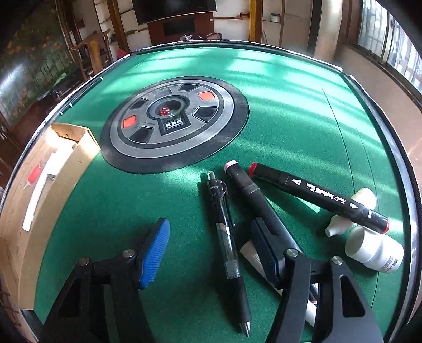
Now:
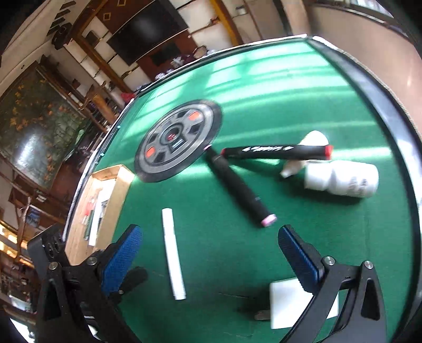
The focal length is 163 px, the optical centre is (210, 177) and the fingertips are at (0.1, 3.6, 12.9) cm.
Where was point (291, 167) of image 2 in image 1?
[339, 225]
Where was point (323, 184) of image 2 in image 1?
[369, 258]
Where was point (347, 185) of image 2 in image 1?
[384, 263]
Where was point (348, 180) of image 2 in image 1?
[387, 258]
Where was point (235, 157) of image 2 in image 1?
[271, 184]
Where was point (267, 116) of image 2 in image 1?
[303, 138]
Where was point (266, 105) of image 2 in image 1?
[302, 123]
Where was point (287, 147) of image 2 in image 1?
[351, 203]
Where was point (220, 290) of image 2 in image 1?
out of view
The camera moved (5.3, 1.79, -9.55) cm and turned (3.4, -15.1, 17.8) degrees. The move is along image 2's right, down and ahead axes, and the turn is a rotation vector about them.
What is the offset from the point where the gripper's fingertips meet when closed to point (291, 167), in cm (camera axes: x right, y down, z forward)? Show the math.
Match in image 1: (339, 225)
Lens distortion: too large to triangulate
Depth: about 16.2 cm
Right of the camera: about 8.9 cm
Down from the camera: about -1.2 cm
Offset = (right, down, depth) - fingertips = (8.9, -1.2, 16.2) - (0.1, 3.6, 12.9) = (8.8, -4.8, 3.3) cm
Would the fingertips close on that exact spot? no
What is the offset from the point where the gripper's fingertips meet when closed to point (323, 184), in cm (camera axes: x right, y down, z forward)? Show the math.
Match in image 1: (369, 258)
Lens distortion: too large to triangulate
Depth: about 12.8 cm
Right of the camera: about 10.8 cm
Down from the camera: about 0.6 cm
Offset = (right, down, depth) - fingertips = (10.8, 0.6, 12.8) - (0.1, 3.6, 12.9) = (10.7, -3.0, -0.1) cm
Would the fingertips close on that exact spot? no
